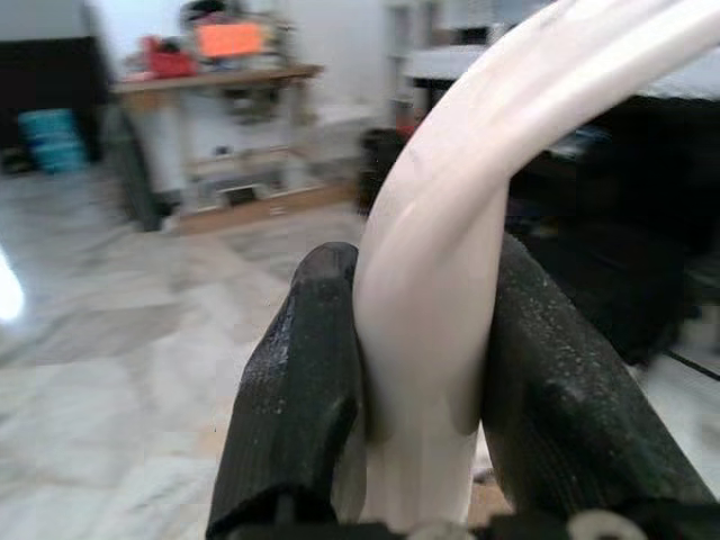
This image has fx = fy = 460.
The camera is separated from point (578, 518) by 7.1 cm.
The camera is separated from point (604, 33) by 7.1 cm.
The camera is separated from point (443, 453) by 7.6 cm.
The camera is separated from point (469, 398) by 7.0 cm.
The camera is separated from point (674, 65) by 7.2 cm.
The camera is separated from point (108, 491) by 91.3 cm.
